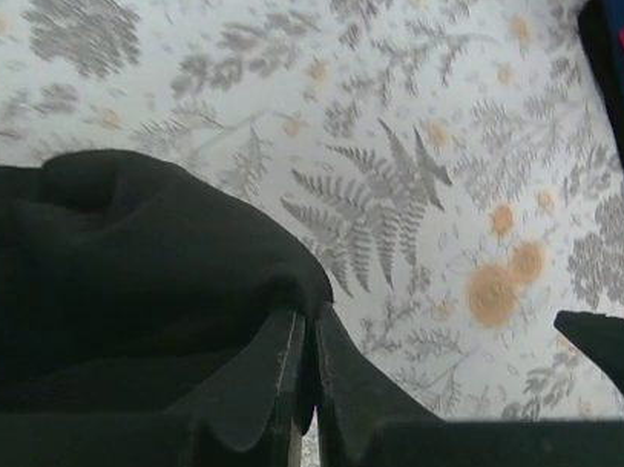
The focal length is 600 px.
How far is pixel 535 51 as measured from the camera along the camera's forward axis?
0.458m

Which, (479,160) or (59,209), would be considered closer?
(59,209)

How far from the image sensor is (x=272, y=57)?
370 mm

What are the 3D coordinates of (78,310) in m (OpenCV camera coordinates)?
(-0.107, 0.035, 0.275)

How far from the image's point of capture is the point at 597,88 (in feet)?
1.585

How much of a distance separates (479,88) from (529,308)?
0.546ft

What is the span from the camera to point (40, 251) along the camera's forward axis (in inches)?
10.71

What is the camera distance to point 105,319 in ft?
0.905

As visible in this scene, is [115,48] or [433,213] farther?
[433,213]

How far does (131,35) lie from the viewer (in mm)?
336

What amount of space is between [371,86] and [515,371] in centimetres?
22.9

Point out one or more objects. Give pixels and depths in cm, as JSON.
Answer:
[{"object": "black cloth", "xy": [63, 264], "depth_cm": 27.0}]

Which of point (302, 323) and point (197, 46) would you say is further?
point (197, 46)

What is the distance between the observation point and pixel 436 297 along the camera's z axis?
1.349 ft

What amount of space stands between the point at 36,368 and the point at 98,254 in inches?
2.43

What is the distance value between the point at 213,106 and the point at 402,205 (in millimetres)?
140

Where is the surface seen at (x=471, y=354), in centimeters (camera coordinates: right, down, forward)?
(11.2, 8.5, 42.2)

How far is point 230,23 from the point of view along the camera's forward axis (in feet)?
1.181
